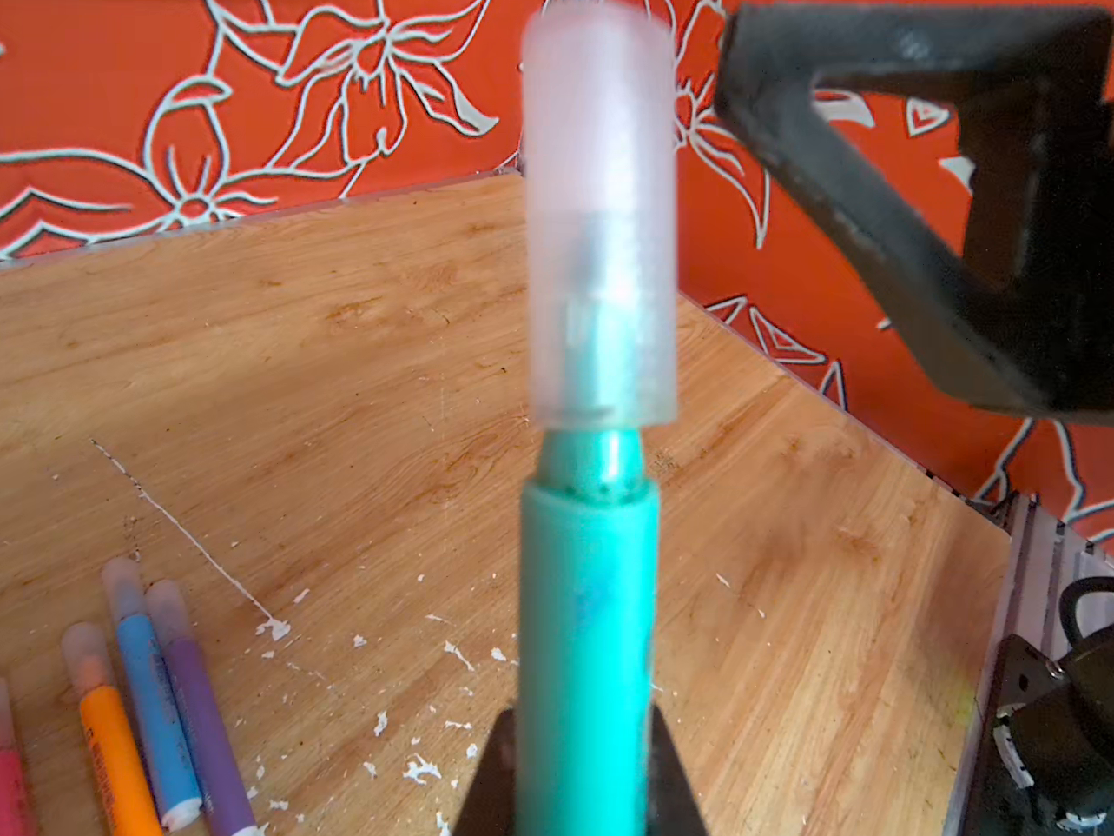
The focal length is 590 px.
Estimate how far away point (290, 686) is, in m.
0.308
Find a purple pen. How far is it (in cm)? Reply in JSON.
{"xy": [230, 813], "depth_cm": 25.6}
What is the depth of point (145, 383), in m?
0.410
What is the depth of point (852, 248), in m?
0.092
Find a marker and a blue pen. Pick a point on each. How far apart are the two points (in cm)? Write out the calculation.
Marker: pixel (126, 799), depth ~ 24.8 cm
Blue pen: pixel (172, 774), depth ~ 25.9 cm
Offset in the image plane ~ 1.3 cm
Depth offset = 25.9 - 24.8 = 1.1 cm
Distance = sqrt(offset in the image plane**2 + depth offset**2) = sqrt(1.3**2 + 1.1**2) = 1.7 cm
